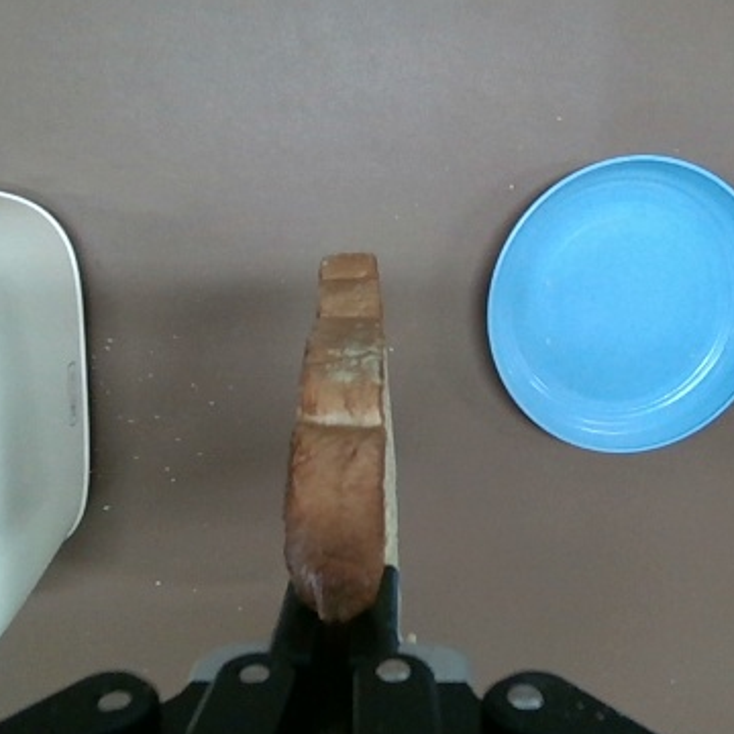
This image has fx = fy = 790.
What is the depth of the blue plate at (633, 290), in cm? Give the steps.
Actual span: about 19.8 cm
Edge pixels: (565, 438), (700, 168)
Apparent span = sqrt((700 - 565)^2 + (438 - 168)^2) = 302 px
Depth = focal length * actual span / apparent span = 790 * 19.8 / 302 = 51.8 cm
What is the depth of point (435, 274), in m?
0.521
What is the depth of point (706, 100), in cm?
52.2
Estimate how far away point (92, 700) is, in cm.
10.8
